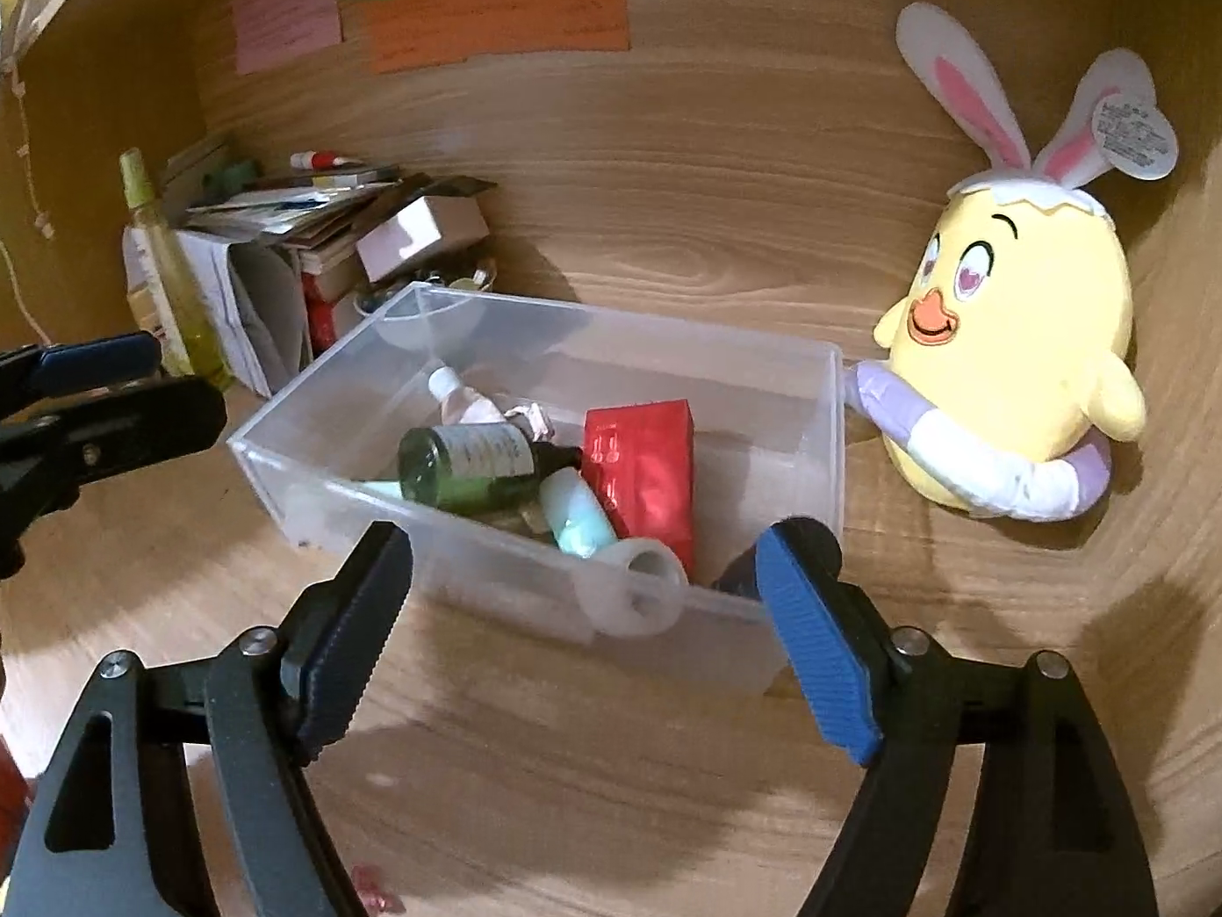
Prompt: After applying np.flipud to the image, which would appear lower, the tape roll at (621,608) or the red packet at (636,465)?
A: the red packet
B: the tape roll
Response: A: the red packet

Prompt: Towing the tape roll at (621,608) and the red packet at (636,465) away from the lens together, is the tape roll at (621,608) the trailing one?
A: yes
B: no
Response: A: yes

